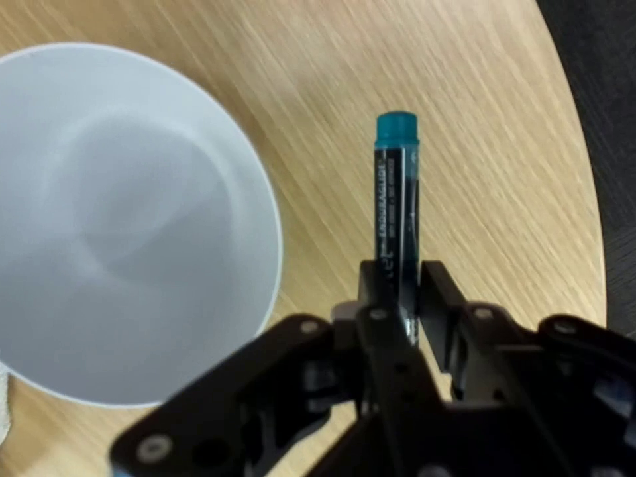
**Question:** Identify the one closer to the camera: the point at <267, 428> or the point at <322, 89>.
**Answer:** The point at <267, 428>.

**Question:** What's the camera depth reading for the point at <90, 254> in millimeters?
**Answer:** 283 millimeters.

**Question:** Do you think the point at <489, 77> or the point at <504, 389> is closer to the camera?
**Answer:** The point at <504, 389>.

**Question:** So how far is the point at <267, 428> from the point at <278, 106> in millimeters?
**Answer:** 193 millimeters.

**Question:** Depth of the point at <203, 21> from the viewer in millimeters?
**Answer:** 250 millimeters.

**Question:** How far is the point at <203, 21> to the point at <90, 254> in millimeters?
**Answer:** 146 millimeters.

